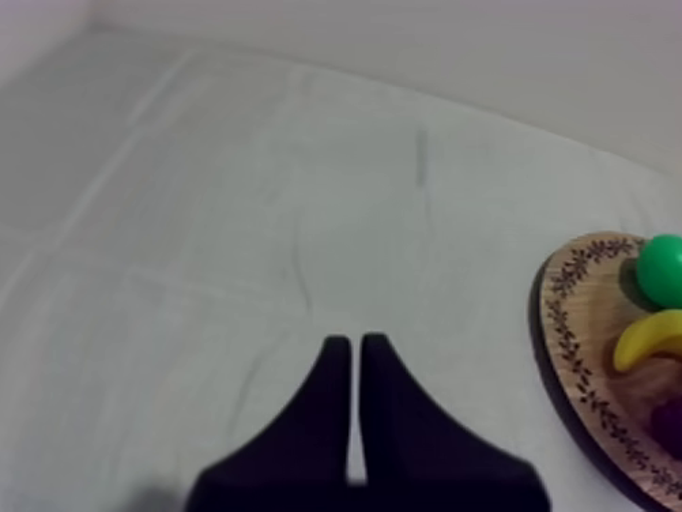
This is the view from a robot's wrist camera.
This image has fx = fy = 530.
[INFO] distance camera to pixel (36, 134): 0.436 m
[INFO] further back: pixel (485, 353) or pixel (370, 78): pixel (370, 78)
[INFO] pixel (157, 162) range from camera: 0.443 m
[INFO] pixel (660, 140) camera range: 0.622 m
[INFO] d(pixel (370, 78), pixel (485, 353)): 0.399 m
